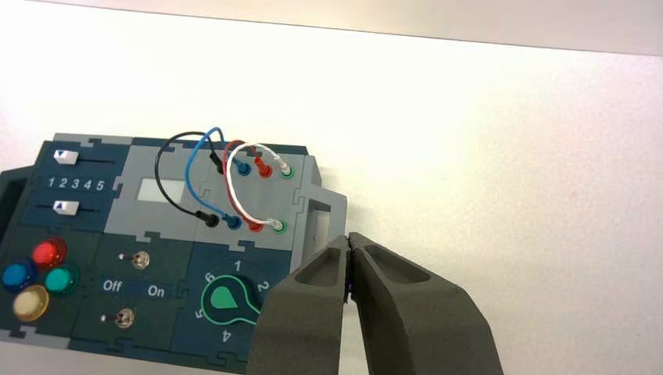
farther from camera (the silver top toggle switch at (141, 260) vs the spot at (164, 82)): The spot at (164, 82)
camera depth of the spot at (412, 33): 45 centimeters
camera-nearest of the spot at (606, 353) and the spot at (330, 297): The spot at (330, 297)
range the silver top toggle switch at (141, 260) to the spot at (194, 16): 37 centimeters
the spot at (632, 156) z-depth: 37 centimeters
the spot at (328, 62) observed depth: 44 centimeters
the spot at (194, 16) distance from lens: 49 centimeters
